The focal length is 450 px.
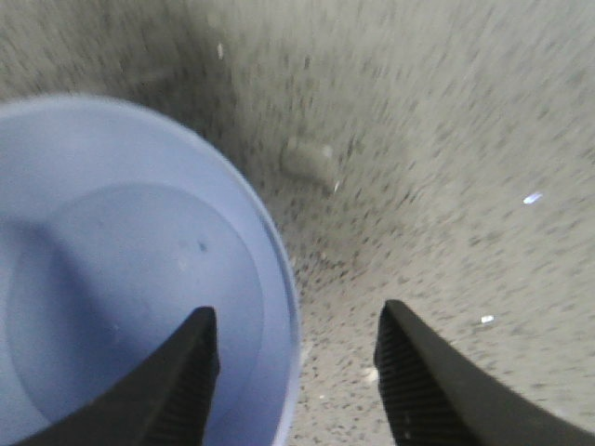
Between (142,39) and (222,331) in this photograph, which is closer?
(222,331)

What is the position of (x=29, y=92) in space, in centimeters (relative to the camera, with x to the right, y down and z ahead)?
(-13.2, -5.9, 22.3)

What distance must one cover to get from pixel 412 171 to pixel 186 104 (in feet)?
0.360

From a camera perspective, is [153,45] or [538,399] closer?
[538,399]

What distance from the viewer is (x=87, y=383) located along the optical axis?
197 millimetres

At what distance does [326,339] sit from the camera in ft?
0.657

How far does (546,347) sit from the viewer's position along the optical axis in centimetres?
19.1

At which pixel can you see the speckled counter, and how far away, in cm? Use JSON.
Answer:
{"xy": [447, 167], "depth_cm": 20.3}

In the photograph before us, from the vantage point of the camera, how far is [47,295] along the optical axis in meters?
0.198

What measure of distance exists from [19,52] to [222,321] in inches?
6.59

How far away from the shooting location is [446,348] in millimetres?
89

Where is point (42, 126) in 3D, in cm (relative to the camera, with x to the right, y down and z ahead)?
(-9.0, -3.0, 16.0)

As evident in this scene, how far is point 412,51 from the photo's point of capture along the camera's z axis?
0.691ft

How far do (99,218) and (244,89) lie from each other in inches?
3.43

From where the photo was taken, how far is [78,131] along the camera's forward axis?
16.6cm

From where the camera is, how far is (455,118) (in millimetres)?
205

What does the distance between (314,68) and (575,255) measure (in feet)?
0.462

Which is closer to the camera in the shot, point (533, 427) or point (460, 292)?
point (533, 427)
